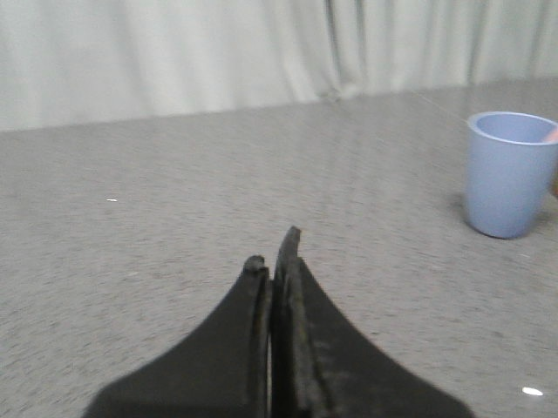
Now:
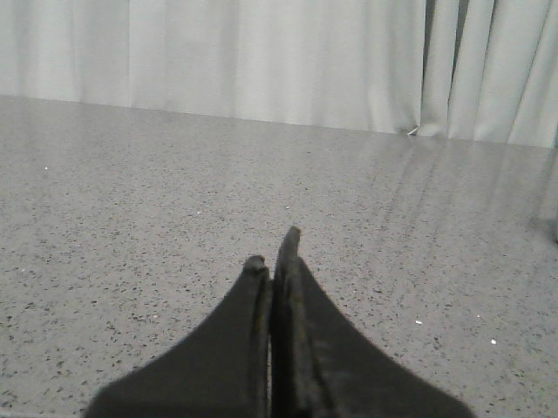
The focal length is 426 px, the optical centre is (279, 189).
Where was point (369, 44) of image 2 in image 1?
[273, 16]
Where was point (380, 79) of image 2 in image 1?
[291, 50]
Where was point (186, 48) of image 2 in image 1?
[79, 55]
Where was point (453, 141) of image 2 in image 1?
[374, 99]
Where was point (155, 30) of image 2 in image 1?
[40, 43]
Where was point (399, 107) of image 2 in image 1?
[316, 73]
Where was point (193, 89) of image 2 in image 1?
[100, 96]
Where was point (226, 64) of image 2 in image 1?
[128, 64]
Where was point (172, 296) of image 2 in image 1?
hidden
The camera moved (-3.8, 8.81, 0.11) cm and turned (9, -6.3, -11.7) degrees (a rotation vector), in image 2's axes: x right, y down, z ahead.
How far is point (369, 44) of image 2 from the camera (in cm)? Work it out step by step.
Same point in image 1: (273, 16)
Lens distortion: small
Corrected for the turn = (273, 16) rotated by (-9, 6.3, 11.7) degrees = (346, 95)
Shift in y = 95 - 44 = 51 px
Pixels from centre = 95 - 189 = -94 px
Depth = (focal length * move down - pixels from centre * move ahead) / shift = (426 * 8.81 - (-94) * 0.11) / 51 = (3753.06 - (-10.34)) / 51 = 3763.4 / 51 = 73.8 cm
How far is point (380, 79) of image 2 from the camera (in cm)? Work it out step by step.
Same point in image 1: (291, 50)
Lens distortion: small
Corrected for the turn = (291, 50) rotated by (-9, 6.3, 11.7) degrees = (357, 129)
Shift in y = 129 - 79 = 50 px
Pixels from centre = 129 - 189 = -60 px
Depth = (focal length * move down - pixels from centre * move ahead) / shift = (426 * 8.81 - (-60) * 0.11) / 50 = (3753.06 - (-6.6)) / 50 = 3759.66 / 50 = 75.2 cm
